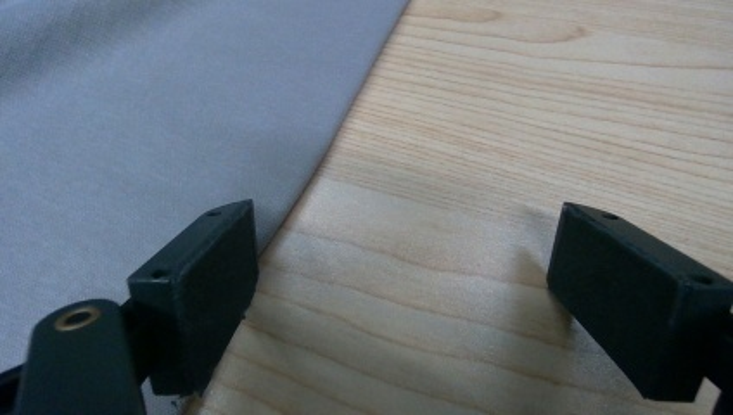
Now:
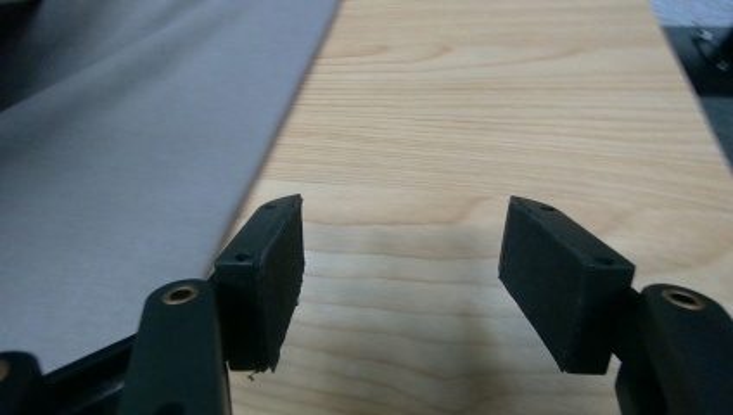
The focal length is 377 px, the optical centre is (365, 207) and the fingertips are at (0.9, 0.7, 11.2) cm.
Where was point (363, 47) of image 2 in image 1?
[471, 9]
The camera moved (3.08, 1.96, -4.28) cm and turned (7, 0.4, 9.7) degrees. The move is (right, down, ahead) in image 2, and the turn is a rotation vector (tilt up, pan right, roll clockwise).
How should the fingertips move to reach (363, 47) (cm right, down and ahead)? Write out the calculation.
Match in image 1: (471, 9)
Lens distortion: small
With the camera's turn undone = (471, 9) rotated by (-7, -0.4, -9.7) degrees = (433, 51)
Shift in x = 433 - 363 = 70 px
Pixels from centre = 433 - 365 = 68 px
Depth = (focal length * move right - pixels from centre * move ahead) / shift = (377 * 3.08 - 68 * (-4.28)) / 70 = (1161.16 - (-291.04)) / 70 = 1452.2 / 70 = 20.7 cm
Right of the camera = (x - centre x) * depth / focal length = (363 - 365) * 20.7 / 377 = -0.1 cm
Down from the camera = (y - centre y) * depth / focal length = (47 - 207) * 20.7 / 377 = -8.8 cm
From the fingertips = (right, down, depth) - fingertips = (-0.1, -8.8, 20.7) - (0.9, 0.7, 11.2) = (-1.0, -9.5, 9.5) cm
Would the fingertips close on that exact spot? no
